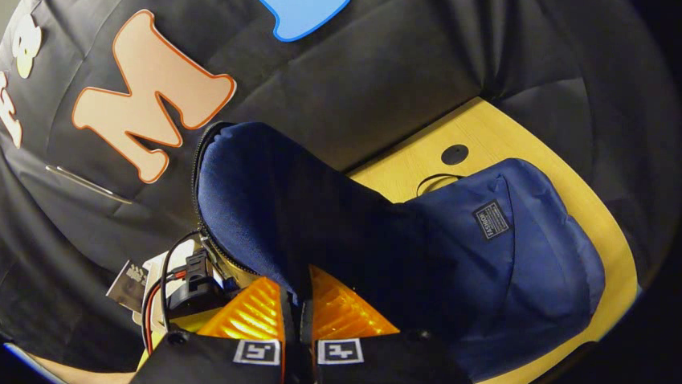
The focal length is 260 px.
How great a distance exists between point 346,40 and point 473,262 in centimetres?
41.7

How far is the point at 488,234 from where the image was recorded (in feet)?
0.86

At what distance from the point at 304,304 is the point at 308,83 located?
416mm

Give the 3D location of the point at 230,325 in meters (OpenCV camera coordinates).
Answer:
(-0.041, 0.063, 0.083)

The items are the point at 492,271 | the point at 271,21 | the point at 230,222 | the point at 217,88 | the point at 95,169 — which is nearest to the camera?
the point at 230,222

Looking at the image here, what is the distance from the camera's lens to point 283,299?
10.5 centimetres

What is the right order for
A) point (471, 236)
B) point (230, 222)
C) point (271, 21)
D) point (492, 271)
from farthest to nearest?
1. point (271, 21)
2. point (471, 236)
3. point (492, 271)
4. point (230, 222)

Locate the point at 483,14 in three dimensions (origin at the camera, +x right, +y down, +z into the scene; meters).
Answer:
(0.305, -0.368, 0.331)

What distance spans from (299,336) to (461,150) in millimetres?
452

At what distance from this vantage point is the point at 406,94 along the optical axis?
0.46m

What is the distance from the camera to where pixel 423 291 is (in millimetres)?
253

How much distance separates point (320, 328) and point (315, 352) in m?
0.02

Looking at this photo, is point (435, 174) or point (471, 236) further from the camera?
point (435, 174)

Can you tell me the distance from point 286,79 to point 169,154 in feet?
1.08

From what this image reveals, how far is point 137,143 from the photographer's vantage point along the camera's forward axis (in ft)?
1.45

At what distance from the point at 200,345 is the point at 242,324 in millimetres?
24

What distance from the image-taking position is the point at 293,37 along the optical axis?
0.35 meters

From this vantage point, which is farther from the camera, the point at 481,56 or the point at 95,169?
the point at 95,169

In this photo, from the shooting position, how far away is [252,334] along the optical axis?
0.263 ft

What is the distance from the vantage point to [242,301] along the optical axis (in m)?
0.10

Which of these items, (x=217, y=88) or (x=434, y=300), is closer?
(x=434, y=300)

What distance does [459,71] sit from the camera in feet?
1.40

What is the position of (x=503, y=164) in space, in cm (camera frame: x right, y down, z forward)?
(22.7, -3.4, 30.5)
